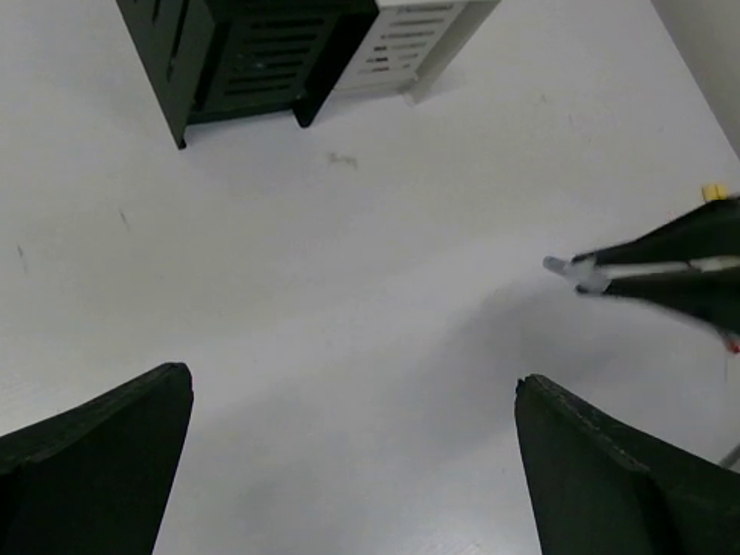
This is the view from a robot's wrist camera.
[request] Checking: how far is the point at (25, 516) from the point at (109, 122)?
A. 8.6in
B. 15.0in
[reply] B
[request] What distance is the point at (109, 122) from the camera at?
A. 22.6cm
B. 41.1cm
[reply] B
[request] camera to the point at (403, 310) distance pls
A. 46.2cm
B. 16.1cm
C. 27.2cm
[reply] A
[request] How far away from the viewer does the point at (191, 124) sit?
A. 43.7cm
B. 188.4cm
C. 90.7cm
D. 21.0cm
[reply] A
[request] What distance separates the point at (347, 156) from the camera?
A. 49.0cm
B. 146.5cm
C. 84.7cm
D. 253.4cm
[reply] A
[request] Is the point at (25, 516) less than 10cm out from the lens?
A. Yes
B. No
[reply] A
